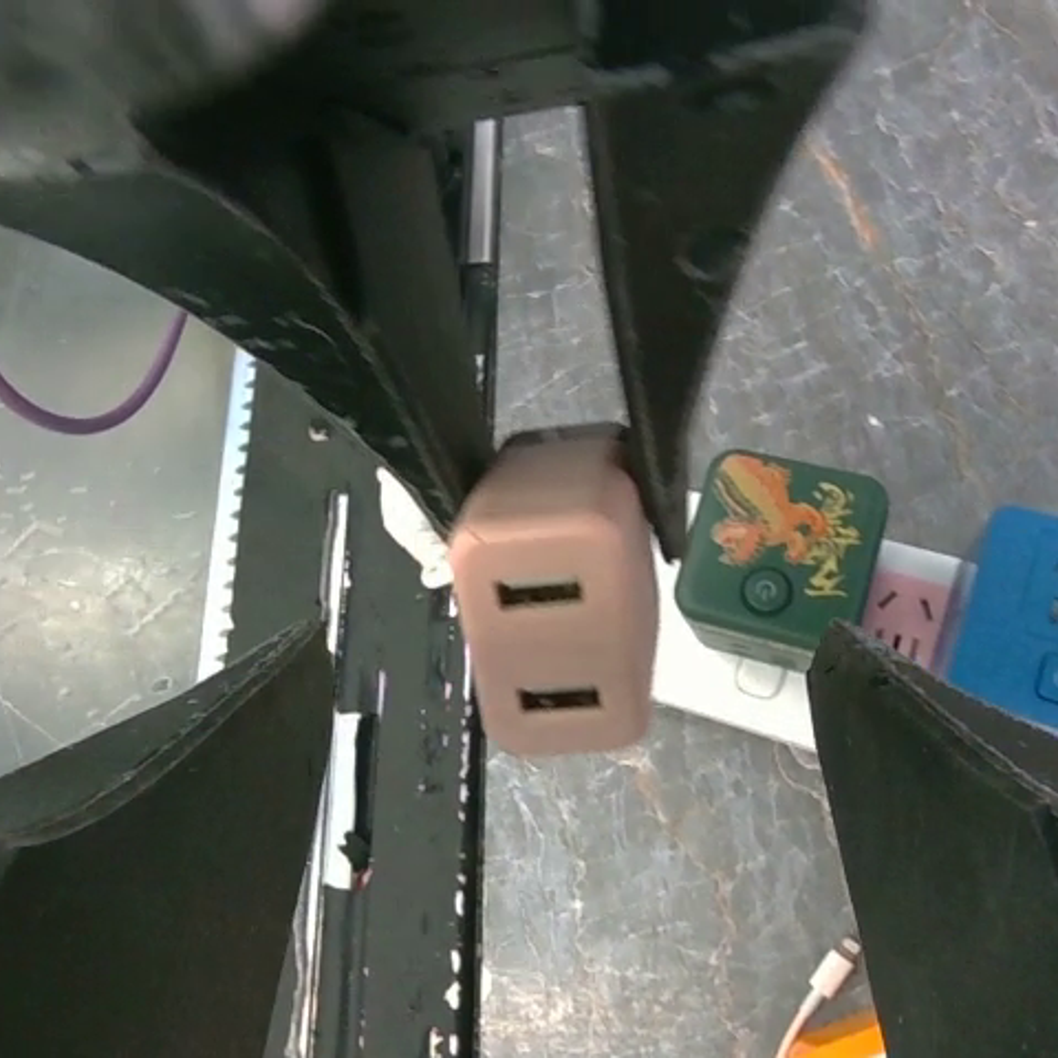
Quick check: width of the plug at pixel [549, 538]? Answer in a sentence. My estimate is 2.8 centimetres.
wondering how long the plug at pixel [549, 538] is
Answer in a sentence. It's 5.1 centimetres long.
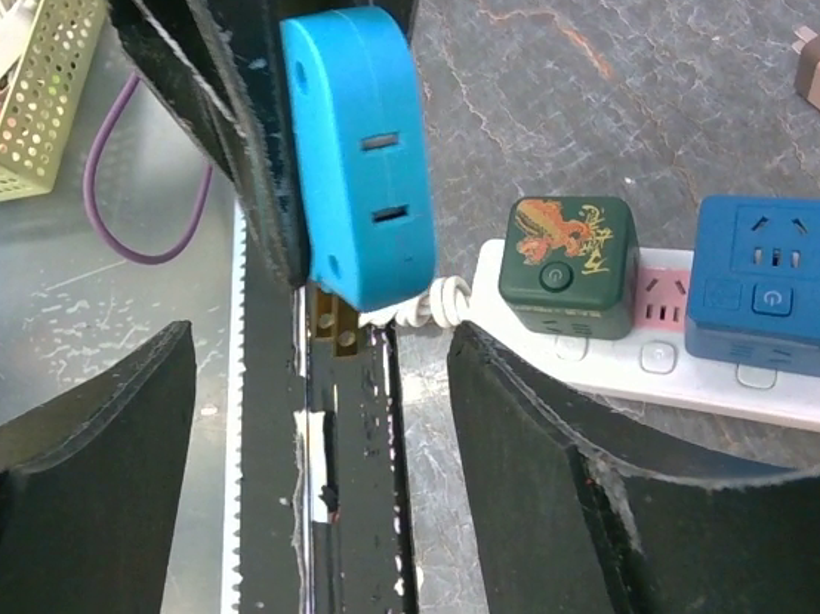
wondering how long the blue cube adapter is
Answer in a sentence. It's 5.1 centimetres long.
